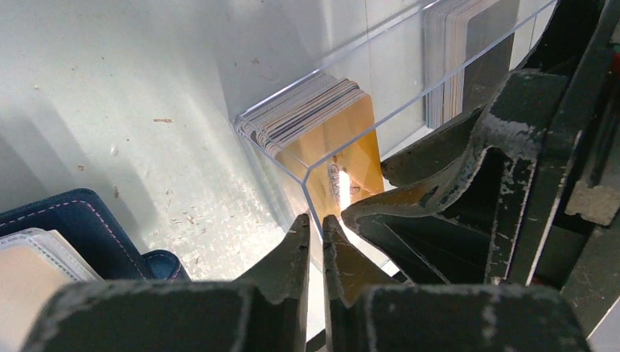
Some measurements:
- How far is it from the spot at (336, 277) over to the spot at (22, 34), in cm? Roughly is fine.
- Just about 12 cm.
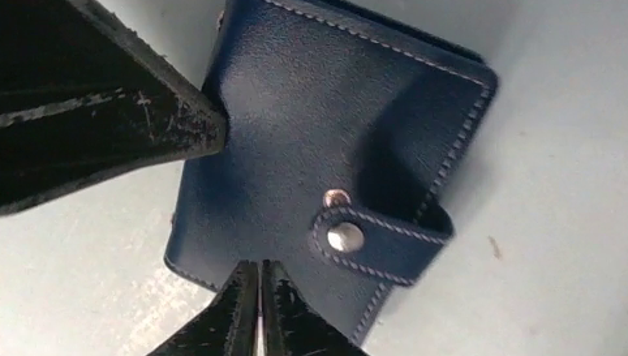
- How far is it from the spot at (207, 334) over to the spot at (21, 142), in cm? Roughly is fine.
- Just about 8 cm.
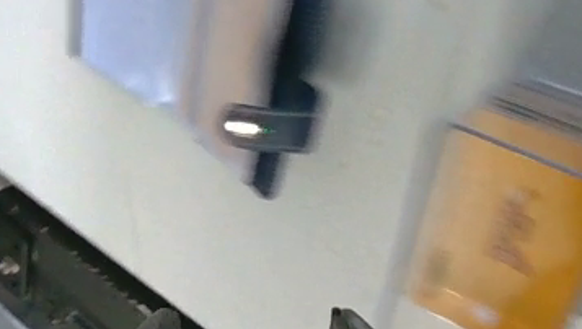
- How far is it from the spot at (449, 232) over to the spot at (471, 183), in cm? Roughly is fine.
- Just about 2 cm.
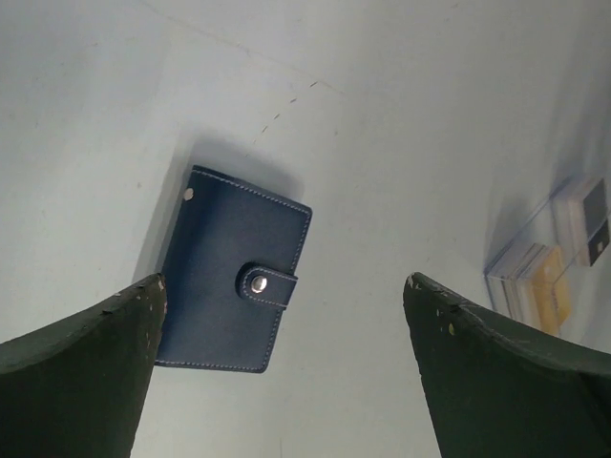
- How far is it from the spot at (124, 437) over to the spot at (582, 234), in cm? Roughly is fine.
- Just about 49 cm.
